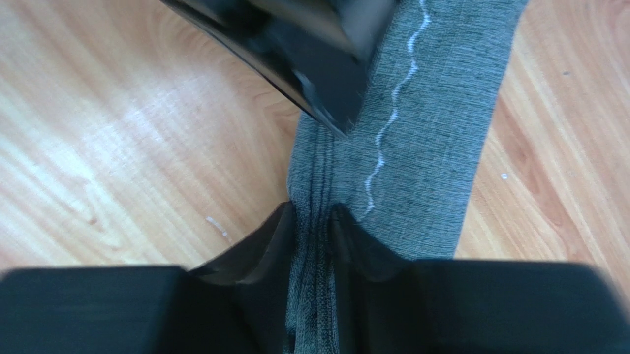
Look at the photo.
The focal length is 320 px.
Based on this photo, what's the distance between pixel (611,171) and pixel (179,222) (centimetres)? Digits only.
24.4
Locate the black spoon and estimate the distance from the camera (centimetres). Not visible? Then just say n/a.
n/a
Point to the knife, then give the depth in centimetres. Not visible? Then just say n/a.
n/a
What's the depth of pixel (29,110) in this frame (centimetres)? Digits only.
12.6
At what distance from the camera does the dark grey napkin located at (422,125) appear (centimetres)? Digits only. Not visible? Then just say n/a.
14.6
